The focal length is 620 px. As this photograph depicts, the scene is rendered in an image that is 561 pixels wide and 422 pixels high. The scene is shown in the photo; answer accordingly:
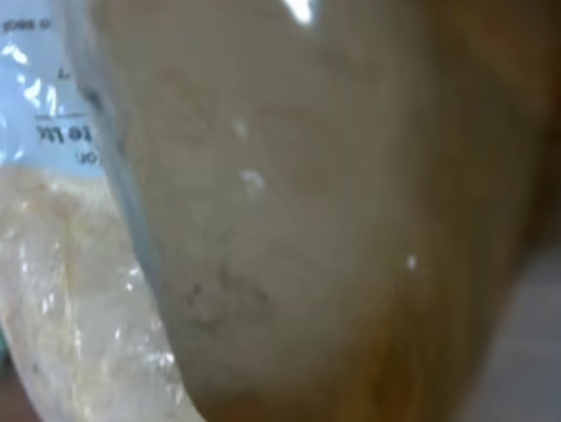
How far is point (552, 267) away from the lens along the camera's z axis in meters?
0.17

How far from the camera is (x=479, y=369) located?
19.7 cm

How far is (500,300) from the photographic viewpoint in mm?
183

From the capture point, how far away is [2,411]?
320 mm

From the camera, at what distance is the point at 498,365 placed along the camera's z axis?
0.20 metres

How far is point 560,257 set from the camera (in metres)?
0.17
